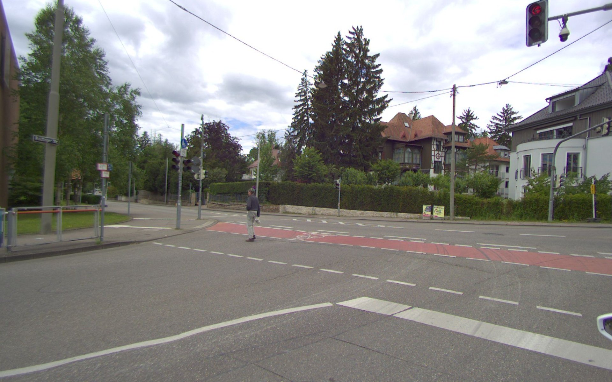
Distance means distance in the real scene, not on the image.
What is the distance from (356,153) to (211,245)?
34.2 metres

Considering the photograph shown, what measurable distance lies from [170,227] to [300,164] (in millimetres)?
22747

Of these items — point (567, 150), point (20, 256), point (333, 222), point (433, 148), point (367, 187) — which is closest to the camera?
point (20, 256)

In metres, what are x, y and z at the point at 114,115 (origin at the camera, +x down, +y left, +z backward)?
(-4.97, 12.90, -20.92)

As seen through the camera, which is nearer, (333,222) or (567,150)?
(333,222)

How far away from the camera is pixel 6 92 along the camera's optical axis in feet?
62.5

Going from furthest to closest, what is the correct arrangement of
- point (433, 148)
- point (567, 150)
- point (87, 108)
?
point (433, 148), point (567, 150), point (87, 108)

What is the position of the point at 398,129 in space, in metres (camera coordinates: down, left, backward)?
(-11.04, -16.24, -56.39)

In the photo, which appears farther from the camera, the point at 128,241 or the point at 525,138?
the point at 525,138

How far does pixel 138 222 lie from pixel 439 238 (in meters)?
12.8

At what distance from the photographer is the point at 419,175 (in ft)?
129

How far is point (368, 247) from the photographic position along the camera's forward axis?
865 cm

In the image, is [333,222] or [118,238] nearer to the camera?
[118,238]

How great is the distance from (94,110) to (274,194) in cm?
1752

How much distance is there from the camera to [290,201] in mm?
32906

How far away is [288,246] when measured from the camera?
890 centimetres

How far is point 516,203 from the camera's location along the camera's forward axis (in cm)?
2391

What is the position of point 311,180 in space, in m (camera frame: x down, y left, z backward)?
(-1.46, -0.39, -37.33)

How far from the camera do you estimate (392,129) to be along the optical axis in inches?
2197

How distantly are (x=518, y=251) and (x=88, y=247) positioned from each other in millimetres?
11481

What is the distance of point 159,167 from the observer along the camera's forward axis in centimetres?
6207

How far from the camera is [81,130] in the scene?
1773 cm

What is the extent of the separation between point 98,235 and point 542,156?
37.5 meters
